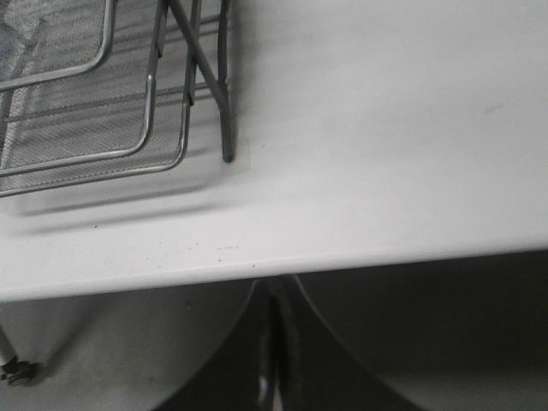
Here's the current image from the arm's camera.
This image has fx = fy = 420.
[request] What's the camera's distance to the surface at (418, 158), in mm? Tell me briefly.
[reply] The surface at (418, 158) has a depth from the camera of 365 millimeters.
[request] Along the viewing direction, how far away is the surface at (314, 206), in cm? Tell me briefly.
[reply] The surface at (314, 206) is at a depth of 37.0 centimeters.
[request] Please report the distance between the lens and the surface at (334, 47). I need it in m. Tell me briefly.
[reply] Relative to the camera, the surface at (334, 47) sits at a depth of 0.444 meters.
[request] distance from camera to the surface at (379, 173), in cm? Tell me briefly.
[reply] The surface at (379, 173) lies at roughly 36.8 centimeters from the camera.
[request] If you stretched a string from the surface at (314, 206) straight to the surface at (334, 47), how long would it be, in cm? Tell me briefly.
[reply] The distance from the surface at (314, 206) to the surface at (334, 47) is 18.3 centimeters.
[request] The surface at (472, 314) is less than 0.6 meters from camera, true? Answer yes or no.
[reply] No.
